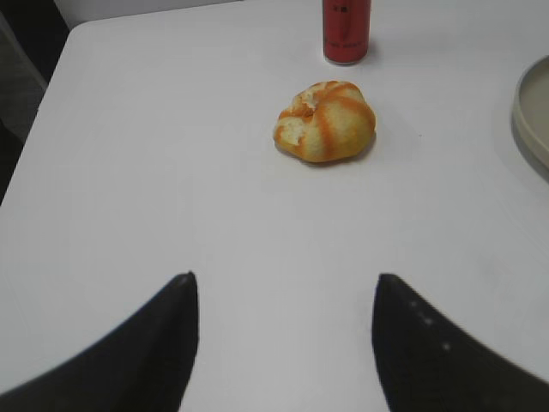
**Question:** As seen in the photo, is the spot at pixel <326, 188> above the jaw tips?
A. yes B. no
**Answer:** A

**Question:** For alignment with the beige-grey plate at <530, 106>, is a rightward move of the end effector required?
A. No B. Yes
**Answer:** B

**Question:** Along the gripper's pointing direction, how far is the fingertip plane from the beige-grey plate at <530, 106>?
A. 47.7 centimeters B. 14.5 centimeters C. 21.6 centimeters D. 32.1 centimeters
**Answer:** D

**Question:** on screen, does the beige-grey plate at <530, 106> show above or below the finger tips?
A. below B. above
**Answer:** B

